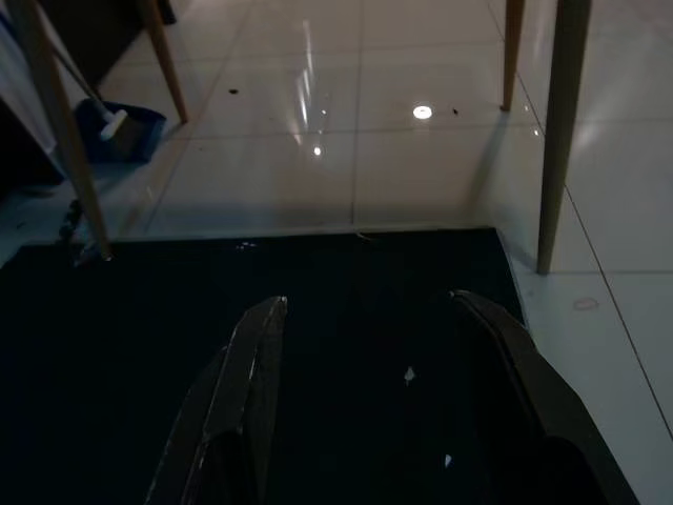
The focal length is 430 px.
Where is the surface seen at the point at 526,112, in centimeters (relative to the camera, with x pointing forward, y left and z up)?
(135.0, -59.9, 42.4)

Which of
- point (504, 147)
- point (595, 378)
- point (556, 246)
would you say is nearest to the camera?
point (595, 378)

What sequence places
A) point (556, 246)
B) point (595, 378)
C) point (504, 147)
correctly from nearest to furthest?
point (595, 378) < point (556, 246) < point (504, 147)

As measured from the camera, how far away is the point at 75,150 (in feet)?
2.924

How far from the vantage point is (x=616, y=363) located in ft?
2.629

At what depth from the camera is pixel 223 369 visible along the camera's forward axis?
3.02 inches

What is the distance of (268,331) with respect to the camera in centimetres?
9.1

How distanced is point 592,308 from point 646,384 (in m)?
0.164

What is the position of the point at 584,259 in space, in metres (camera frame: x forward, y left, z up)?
(0.961, -0.556, -0.028)

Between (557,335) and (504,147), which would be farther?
(504,147)

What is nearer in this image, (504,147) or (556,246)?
(556,246)

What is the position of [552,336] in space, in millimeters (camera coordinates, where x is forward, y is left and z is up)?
(846, -428, -177)

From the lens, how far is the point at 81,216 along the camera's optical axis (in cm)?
120.3

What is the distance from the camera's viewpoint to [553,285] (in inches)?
36.27

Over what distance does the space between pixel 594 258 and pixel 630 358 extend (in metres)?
0.242

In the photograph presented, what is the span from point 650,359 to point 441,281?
40.9cm

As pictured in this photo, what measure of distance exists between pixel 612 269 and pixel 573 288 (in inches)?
4.25

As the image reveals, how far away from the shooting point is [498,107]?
1374 millimetres

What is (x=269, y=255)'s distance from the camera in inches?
41.17

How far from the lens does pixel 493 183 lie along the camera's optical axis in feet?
3.773

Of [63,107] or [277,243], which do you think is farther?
[277,243]

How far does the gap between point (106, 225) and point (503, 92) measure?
1223 mm

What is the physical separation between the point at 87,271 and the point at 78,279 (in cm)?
2.7
